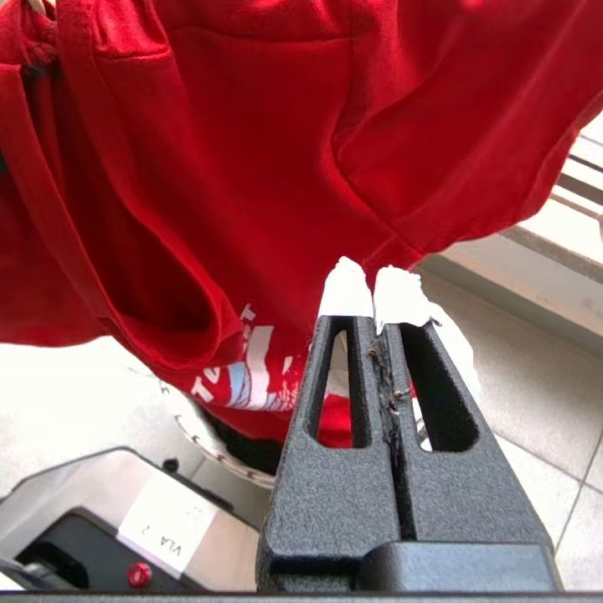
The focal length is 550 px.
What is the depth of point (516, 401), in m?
1.024
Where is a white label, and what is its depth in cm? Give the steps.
Pixel: (171, 516)
Edge pixels: (133, 503), (199, 543)
Size in the image = √((199 - 133)² + (543 - 503)²) = 77 px
Actual size ≈ 10.4 cm
Depth = focal length · actual size / size in the image = 550 · 10.4 / 77 = 74.3 cm
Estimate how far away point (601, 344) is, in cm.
102.9
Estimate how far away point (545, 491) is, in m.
0.948
